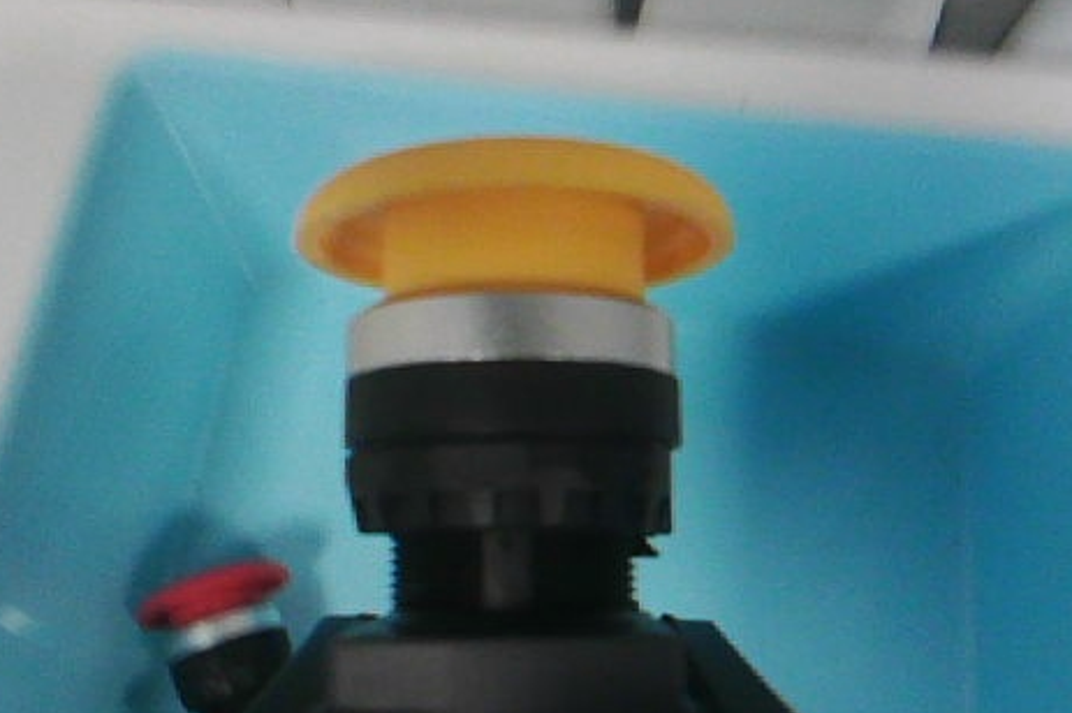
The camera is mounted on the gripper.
Operator: The yellow button seen at column 482, row 211 — how wide is it in reality?
Robot: 0.013 meters.
Operator: Nearer to camera: the red cap seen at column 235, row 586, or the yellow button seen at column 482, row 211?
Robot: The yellow button.
Operator: Along its longest axis, how long is the yellow button seen at column 482, row 211?
Robot: 0.040 meters.
